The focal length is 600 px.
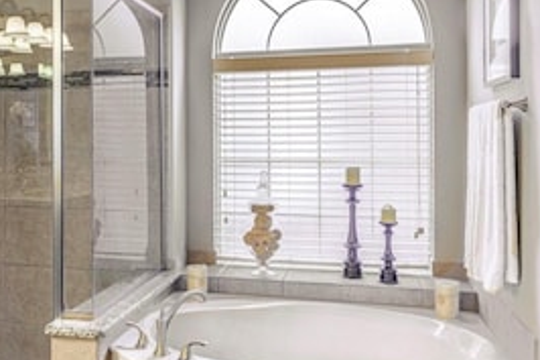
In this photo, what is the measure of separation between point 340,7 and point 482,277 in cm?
164

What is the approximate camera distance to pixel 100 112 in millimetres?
2482

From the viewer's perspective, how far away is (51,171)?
246 centimetres

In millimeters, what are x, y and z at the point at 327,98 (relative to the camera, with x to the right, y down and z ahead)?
(295, -446, 3293)

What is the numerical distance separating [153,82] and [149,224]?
72 centimetres

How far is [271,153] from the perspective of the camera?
3.35 meters

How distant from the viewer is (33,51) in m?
2.49

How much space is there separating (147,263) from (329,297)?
2.99 feet

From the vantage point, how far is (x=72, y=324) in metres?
2.31

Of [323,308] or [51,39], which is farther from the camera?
[323,308]

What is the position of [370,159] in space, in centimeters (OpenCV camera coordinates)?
(51, -12, 329)

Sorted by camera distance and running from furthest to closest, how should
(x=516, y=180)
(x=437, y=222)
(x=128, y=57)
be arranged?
(x=437, y=222), (x=128, y=57), (x=516, y=180)

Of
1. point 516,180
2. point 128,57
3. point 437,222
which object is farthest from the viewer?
point 437,222

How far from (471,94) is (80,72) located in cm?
186

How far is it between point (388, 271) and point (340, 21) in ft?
4.36

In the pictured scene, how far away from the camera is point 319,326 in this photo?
9.64 ft

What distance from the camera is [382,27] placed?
10.6 feet

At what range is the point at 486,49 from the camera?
265 cm

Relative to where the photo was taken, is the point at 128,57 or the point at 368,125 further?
the point at 368,125

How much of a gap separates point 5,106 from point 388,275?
1998 millimetres

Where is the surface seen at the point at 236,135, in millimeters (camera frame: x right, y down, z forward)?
(-202, -256, 3357)

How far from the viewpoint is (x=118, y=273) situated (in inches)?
105

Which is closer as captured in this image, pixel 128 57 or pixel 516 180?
pixel 516 180
